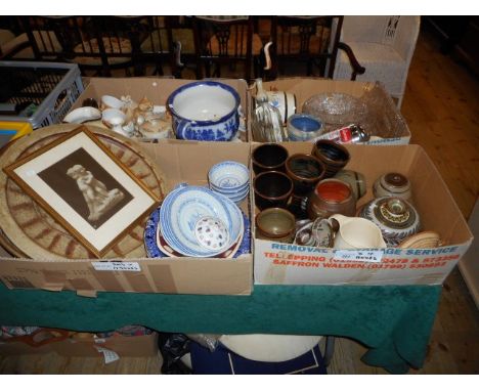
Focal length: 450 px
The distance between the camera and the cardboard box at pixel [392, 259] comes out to 1050 millimeters.
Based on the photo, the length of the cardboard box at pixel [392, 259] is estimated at 530 millimeters.
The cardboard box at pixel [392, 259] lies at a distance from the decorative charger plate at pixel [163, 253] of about 550 millimeters.
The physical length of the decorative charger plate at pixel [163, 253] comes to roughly 265 millimeters.
